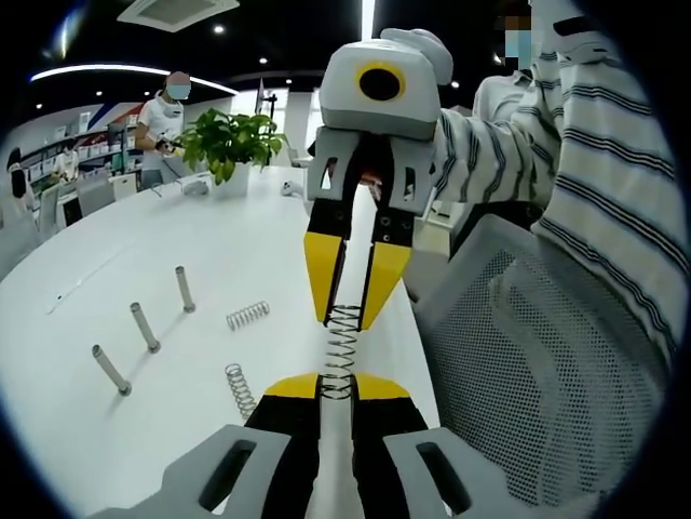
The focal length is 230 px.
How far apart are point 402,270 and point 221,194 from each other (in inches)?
30.26

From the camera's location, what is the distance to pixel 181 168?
111.0cm

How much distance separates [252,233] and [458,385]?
0.460 meters

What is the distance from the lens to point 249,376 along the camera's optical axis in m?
0.181

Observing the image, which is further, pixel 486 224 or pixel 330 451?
pixel 486 224

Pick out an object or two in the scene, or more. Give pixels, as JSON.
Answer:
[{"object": "pins", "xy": [144, 328]}, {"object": "mesh chair", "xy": [518, 358]}]

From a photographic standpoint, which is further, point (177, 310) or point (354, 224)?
point (354, 224)

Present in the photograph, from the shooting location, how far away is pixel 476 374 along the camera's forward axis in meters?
0.186

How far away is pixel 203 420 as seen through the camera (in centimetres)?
13.1

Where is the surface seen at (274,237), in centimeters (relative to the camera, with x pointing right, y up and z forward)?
(-13.7, 6.7, 45.9)

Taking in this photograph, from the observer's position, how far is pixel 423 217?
0.127 metres

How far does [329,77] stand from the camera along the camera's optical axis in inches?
3.80

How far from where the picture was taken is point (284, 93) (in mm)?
4425

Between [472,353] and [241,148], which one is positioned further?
[241,148]

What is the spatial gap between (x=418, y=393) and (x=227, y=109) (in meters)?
6.594

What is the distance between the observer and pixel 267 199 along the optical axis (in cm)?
72.9

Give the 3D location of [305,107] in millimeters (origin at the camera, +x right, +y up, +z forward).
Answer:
(-902, 4099, 4704)

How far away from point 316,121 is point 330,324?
602.8 cm
